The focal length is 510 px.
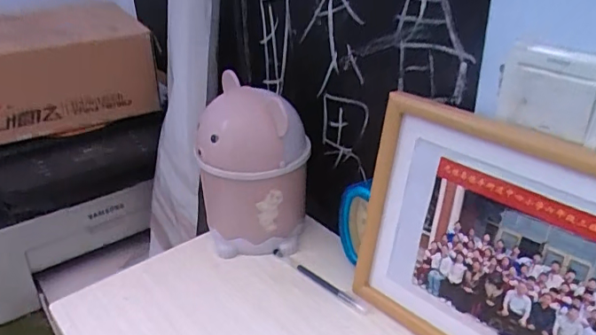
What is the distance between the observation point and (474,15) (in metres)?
0.437

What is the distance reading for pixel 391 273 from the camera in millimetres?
539

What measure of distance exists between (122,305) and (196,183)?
0.188 meters

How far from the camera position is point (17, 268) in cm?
75.1

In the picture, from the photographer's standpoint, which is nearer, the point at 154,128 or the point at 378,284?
the point at 378,284

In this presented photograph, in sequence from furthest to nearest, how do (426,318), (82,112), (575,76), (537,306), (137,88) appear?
1. (137,88)
2. (82,112)
3. (426,318)
4. (537,306)
5. (575,76)

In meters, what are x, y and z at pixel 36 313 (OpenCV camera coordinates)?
(-0.395, 0.220, 0.772)

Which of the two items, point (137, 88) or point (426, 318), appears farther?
point (137, 88)

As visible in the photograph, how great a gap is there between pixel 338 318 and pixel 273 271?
0.341 feet

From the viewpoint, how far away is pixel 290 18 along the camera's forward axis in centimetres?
64.9

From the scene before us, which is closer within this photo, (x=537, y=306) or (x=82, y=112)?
(x=537, y=306)

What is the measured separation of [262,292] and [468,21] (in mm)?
345

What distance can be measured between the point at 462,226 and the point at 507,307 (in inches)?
3.10

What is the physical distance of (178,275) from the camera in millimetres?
608

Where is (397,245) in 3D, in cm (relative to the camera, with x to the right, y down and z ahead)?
(10.3, 8.0, 53.0)

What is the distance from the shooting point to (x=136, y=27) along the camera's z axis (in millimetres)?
761

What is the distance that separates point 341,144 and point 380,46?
14.0 centimetres

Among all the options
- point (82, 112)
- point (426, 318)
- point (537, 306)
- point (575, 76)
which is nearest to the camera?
point (575, 76)

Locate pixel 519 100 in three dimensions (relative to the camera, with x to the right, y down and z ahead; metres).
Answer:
(0.186, -0.056, 0.431)

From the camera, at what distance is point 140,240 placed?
0.851 m

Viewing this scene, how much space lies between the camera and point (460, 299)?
48.3cm

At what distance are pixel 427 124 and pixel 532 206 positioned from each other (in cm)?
12.0

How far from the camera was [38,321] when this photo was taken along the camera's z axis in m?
0.768
